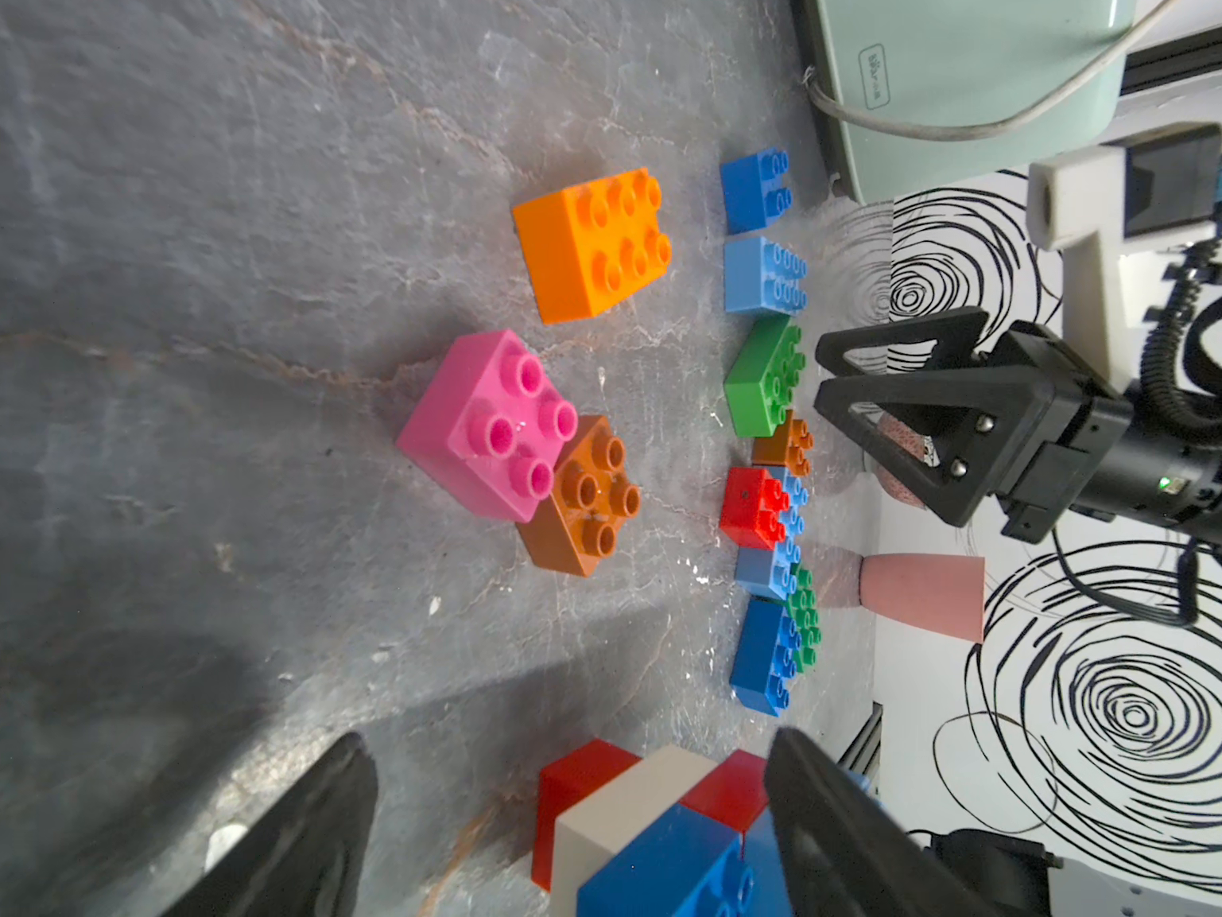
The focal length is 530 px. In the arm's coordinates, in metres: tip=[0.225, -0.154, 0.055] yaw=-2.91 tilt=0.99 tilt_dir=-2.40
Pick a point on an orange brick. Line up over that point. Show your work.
Orange brick: at (597, 249)
Spot straight below the gripper: (402, 672)
Error right in the picture ≈ 0.053 m
Error up in the picture ≈ 0.099 m
Picture right, in the arm's axes = (cos(yaw), sin(yaw)) = (cos(-2.91), sin(-2.91)) = (-0.973, -0.230)
Picture up, in the arm's axes = (-sin(yaw), cos(yaw)) = (0.230, -0.973)
Move = error right × picture right + error up × picture up = 0.053 × (-0.973, -0.230) + 0.099 × (0.230, -0.973) = (-0.029, -0.109) m
Goal = tip + move = (0.225, -0.154) + (-0.029, -0.109) = (0.196, -0.263) m
Length of the move = √((-0.029)² + (-0.109)²) = 0.113 m
Lined up before moving (within 0.02 m)? 0.113 ≥ 0.02, so no
